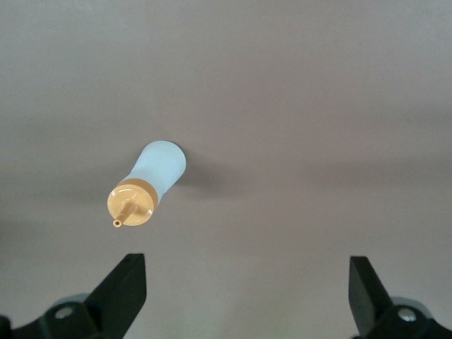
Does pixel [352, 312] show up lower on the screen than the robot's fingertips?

Yes.

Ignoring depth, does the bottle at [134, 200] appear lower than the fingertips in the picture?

No.

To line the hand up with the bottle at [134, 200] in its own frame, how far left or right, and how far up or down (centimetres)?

The gripper should go 14.5 centimetres left and 3.9 centimetres down.

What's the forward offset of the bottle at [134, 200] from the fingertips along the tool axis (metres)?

About 0.227 metres.

